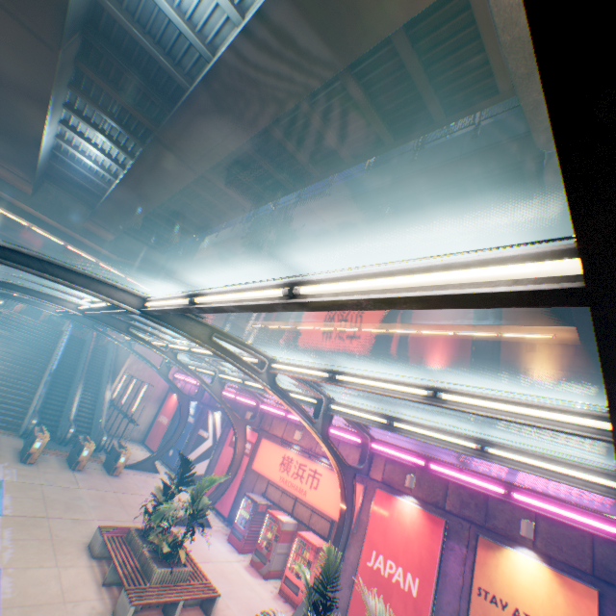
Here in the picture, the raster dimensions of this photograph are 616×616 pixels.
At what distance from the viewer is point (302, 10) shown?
6.84 meters

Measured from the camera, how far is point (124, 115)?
13992mm

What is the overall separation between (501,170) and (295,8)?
25.6ft

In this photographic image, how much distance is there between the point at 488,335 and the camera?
17.9 meters

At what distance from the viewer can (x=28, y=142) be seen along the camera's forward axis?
51.6ft

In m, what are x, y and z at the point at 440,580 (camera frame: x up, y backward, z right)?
(-8.33, -9.40, 4.04)

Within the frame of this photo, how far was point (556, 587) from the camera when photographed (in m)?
7.78

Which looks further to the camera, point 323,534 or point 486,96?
point 323,534

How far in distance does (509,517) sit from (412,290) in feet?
34.9

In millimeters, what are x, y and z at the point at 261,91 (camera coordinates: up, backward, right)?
(6265, -8930, -1353)

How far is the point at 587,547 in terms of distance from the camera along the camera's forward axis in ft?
25.7

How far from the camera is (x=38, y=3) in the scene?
28.8ft

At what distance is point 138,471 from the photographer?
18.8 metres

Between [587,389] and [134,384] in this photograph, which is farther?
[587,389]

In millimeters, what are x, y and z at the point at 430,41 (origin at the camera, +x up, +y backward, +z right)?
(6906, -7992, 3184)

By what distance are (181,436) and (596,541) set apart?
73.0 feet

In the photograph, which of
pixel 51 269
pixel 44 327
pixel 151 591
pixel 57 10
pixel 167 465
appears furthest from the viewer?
pixel 44 327

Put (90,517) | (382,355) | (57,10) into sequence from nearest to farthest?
(57,10), (90,517), (382,355)

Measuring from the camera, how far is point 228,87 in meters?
9.14

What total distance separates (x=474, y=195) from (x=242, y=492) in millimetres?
17575

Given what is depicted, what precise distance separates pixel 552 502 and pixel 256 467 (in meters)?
12.5

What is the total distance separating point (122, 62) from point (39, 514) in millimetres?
16384

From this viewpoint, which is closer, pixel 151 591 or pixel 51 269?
pixel 51 269
